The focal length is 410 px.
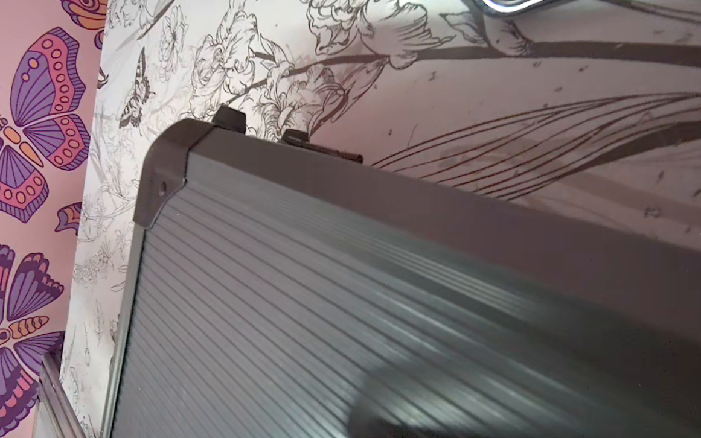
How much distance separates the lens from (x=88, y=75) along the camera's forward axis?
56.5 cm

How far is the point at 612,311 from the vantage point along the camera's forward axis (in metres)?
0.072

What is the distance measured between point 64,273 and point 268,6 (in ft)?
1.817

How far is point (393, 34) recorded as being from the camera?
0.221m

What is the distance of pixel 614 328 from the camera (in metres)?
0.071

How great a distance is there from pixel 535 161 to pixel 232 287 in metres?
0.126

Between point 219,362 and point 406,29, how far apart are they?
174 mm

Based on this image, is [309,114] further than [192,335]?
Yes

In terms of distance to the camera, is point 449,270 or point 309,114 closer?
point 449,270

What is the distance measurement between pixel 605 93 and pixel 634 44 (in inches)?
0.62

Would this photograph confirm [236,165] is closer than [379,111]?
Yes

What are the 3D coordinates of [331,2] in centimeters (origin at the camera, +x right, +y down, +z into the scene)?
(-1.4, -12.0, 25.0)

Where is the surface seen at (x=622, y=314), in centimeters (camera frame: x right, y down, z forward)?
(4.1, 1.4, 7.1)

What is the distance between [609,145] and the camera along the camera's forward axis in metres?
0.162

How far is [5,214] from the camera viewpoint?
516 mm

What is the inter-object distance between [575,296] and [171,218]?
142 mm

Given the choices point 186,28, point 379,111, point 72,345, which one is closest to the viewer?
point 379,111

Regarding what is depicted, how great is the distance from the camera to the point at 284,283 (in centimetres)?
11.7

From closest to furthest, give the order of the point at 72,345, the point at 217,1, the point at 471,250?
the point at 471,250 → the point at 217,1 → the point at 72,345

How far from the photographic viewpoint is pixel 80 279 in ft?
1.663

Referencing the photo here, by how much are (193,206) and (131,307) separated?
0.067 metres

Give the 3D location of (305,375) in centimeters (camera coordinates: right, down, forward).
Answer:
(-1.3, 4.0, 10.8)

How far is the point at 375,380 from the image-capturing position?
9.5 centimetres
